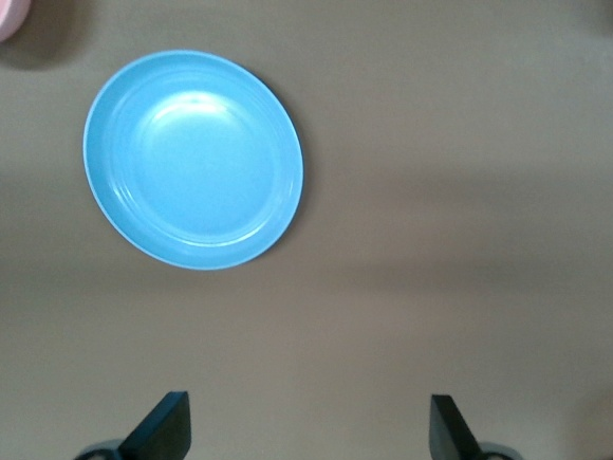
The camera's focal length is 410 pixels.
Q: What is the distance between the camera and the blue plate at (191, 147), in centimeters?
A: 38.5 cm.
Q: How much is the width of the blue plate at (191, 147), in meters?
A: 0.199 m.
